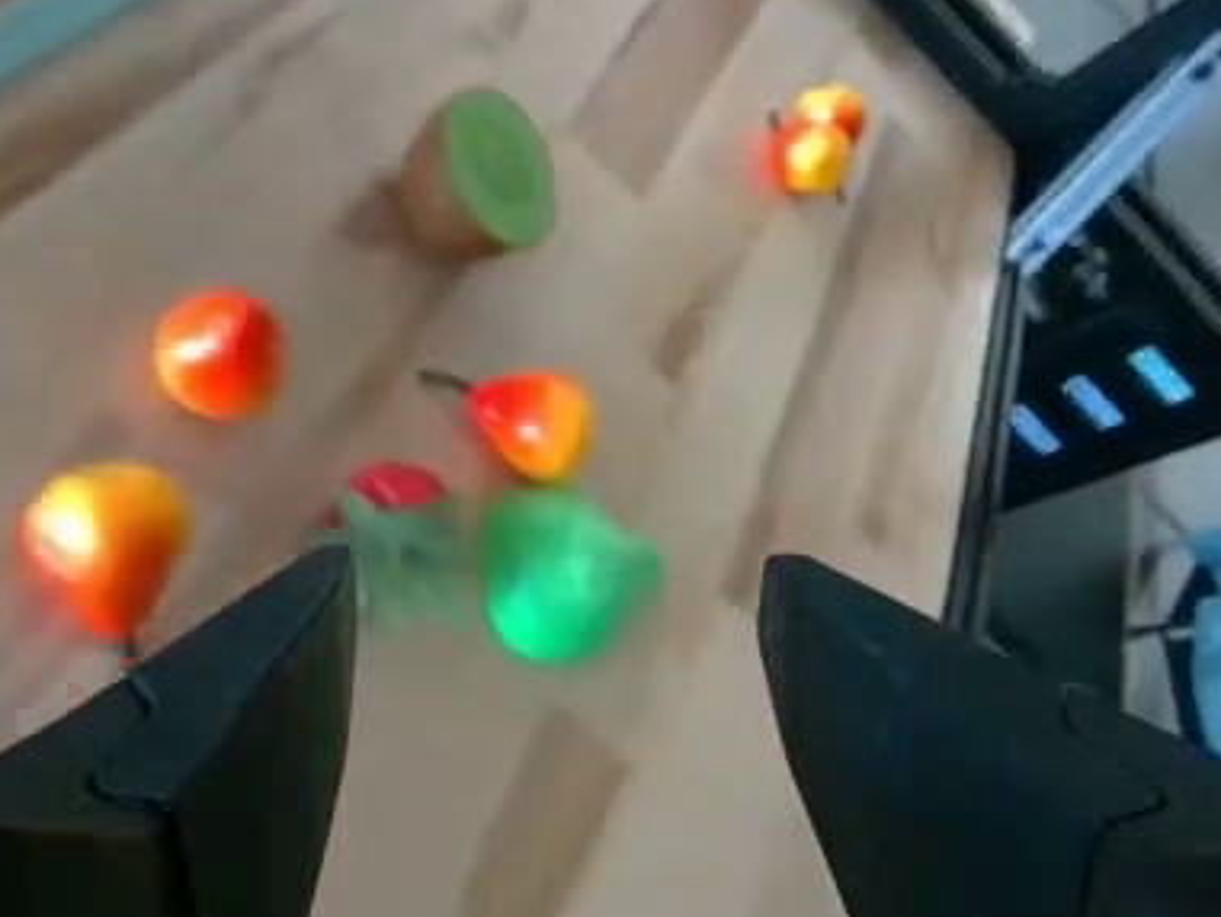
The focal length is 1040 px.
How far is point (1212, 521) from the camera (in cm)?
230.7
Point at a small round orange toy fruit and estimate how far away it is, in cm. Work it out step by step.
Position in the image: (219, 347)
Edges: (155, 354), (283, 354)
Size in pixels = 283 - 155 = 128 px
Actual size ≈ 2.9 cm
Distance from the camera = focal length · actual size / size in pixels = 1040 · 2.9 / 128 = 23.6 cm
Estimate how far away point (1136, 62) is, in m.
0.557
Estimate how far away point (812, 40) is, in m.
0.524
